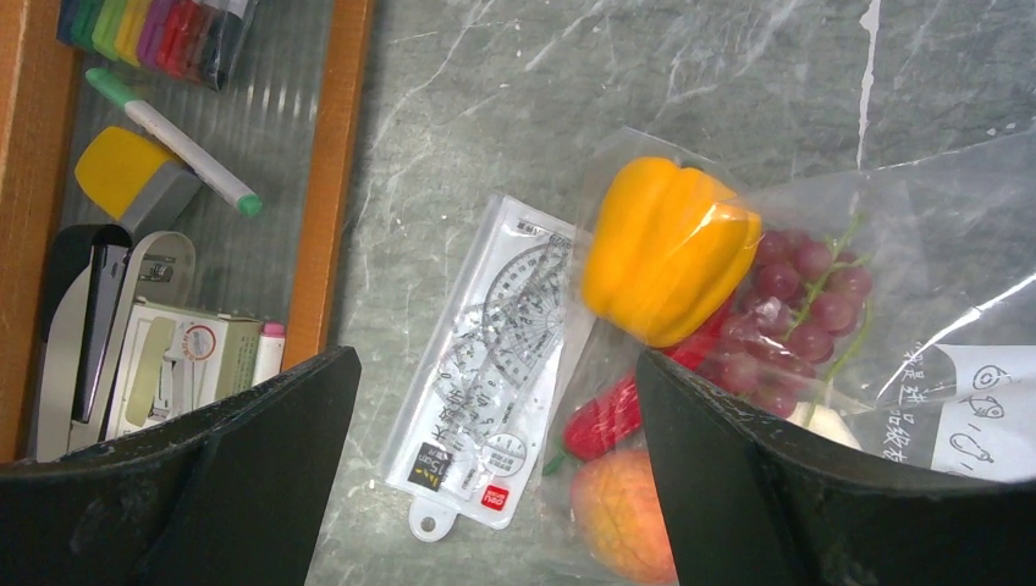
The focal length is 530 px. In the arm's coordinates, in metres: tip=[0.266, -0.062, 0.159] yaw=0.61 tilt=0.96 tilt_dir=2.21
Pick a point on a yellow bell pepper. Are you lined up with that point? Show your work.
Yellow bell pepper: pixel (674, 237)
Spot straight below the gripper: (517, 345)
Gap right in the image ~ 0.070 m
Gap up in the image ~ 0.048 m
Image right, in the arm's axes = (cos(yaw), sin(yaw)) = (cos(0.61), sin(0.61)) = (0.820, 0.573)
Image up, in the arm's axes = (-sin(yaw), cos(yaw)) = (-0.573, 0.820)
Move = gap right * image right + gap up * image up = 0.070 * (0.820, 0.573) + 0.048 * (-0.573, 0.820) = (0.030, 0.079) m
Goal = tip + move = (0.266, -0.062) + (0.030, 0.079) = (0.296, 0.017) m
Distance to move = sqrt(0.030**2 + 0.079**2) = 0.085 m
Lined up (within 0.02 m)? 0.085 >= 0.02, so no
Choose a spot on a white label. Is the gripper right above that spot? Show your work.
White label: pixel (987, 430)
Spot straight below the gripper: (517, 345)
Gap right in the image ~ 0.182 m
Gap up in the image ~ -0.029 m
Image right, in the arm's axes = (cos(yaw), sin(yaw)) = (cos(0.61), sin(0.61)) = (0.820, 0.573)
Image up, in the arm's axes = (-sin(yaw), cos(yaw)) = (-0.573, 0.820)
Move = gap right * image right + gap up * image up = 0.182 * (0.820, 0.573) + (-0.029) * (-0.573, 0.820) = (0.166, 0.081) m
Goal = tip + move = (0.266, -0.062) + (0.166, 0.081) = (0.432, 0.019) m
Distance to move = sqrt(0.166**2 + 0.081**2) = 0.185 m
Lined up (within 0.02 m)? 0.185 >= 0.02, so no
